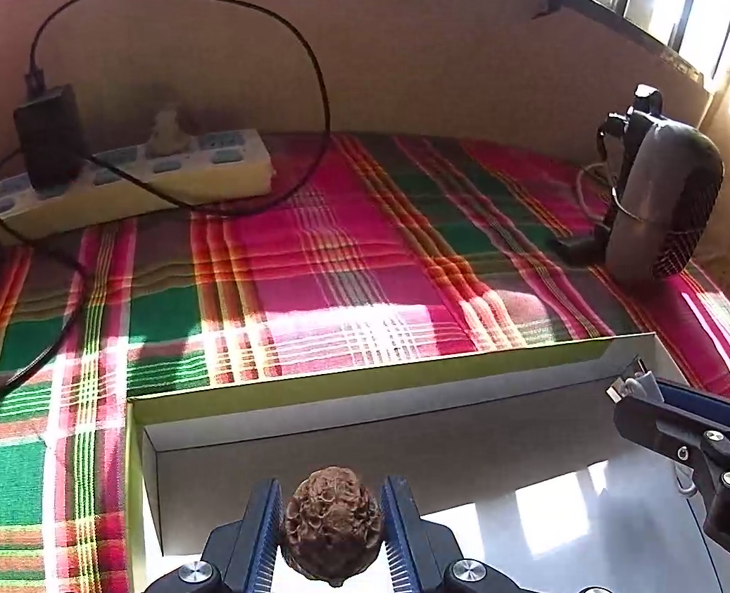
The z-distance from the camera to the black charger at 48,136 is 22 cm.
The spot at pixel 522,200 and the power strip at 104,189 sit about 33 cm from each other.
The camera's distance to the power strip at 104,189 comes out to 24 cm.
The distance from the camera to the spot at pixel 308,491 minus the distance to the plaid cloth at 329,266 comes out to -14 cm.
